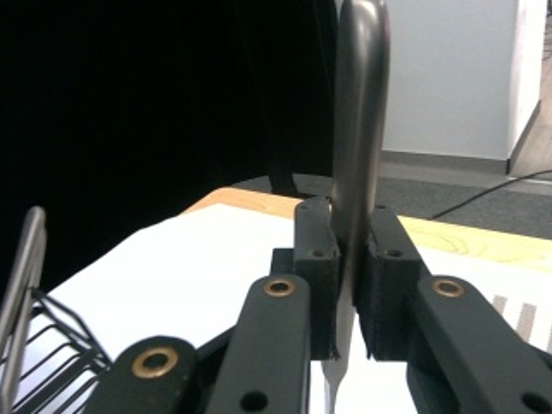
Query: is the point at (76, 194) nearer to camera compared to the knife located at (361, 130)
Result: no
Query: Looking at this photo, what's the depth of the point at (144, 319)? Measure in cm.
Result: about 42.5 cm
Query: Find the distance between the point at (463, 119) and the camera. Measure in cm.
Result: about 161.9 cm
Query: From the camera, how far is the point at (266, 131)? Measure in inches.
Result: about 63.0 in
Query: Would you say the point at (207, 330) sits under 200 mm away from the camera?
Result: no
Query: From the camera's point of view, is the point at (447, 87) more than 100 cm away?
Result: yes
